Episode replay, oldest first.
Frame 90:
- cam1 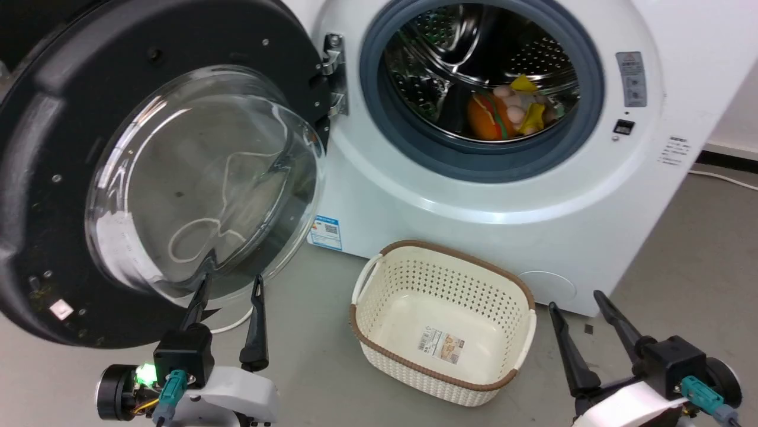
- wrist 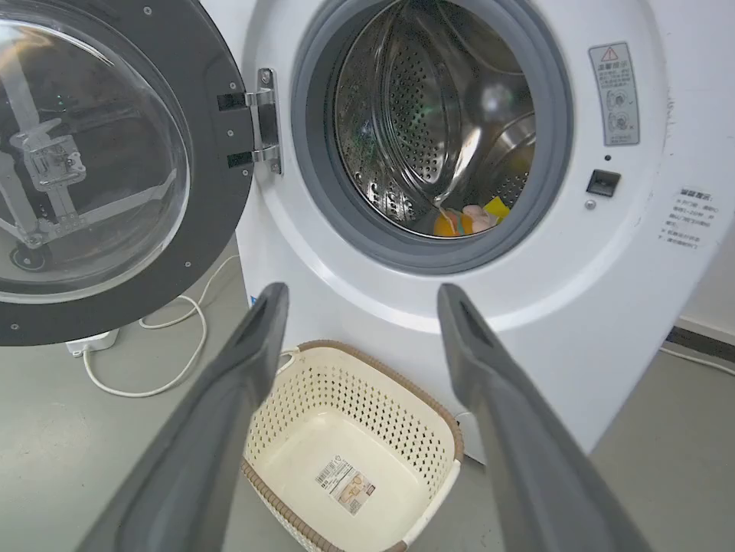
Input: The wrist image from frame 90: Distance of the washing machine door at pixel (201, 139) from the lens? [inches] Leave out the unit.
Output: 17.8
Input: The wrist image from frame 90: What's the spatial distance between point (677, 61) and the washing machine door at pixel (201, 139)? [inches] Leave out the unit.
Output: 18.4
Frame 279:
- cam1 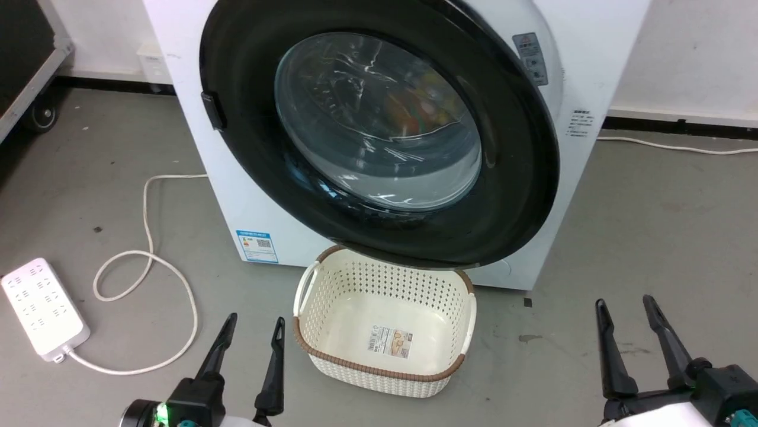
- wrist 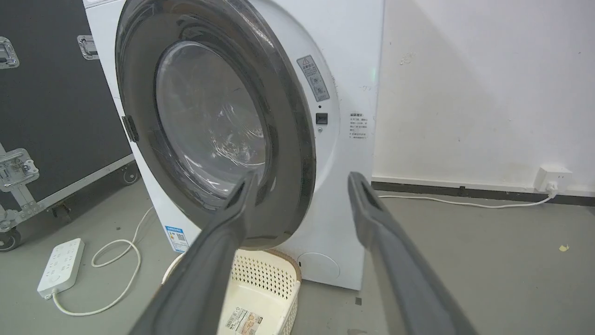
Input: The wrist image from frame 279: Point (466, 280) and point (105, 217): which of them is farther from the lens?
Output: point (105, 217)
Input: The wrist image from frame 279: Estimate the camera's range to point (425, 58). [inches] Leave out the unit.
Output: 30.5
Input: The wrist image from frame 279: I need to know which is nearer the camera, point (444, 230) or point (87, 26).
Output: point (444, 230)
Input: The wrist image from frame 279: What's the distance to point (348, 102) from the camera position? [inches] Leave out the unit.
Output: 15.2
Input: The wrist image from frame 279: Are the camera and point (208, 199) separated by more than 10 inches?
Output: yes
